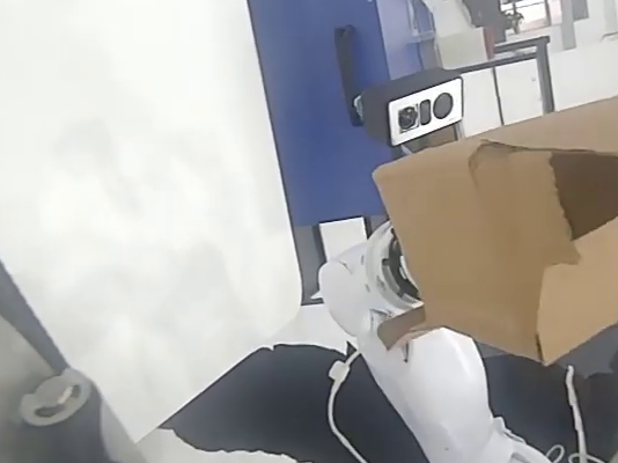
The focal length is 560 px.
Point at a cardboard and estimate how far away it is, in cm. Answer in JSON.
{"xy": [529, 232], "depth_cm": 18.4}
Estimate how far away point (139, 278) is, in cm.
46.6
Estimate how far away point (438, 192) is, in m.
0.211
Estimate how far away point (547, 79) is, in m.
1.838
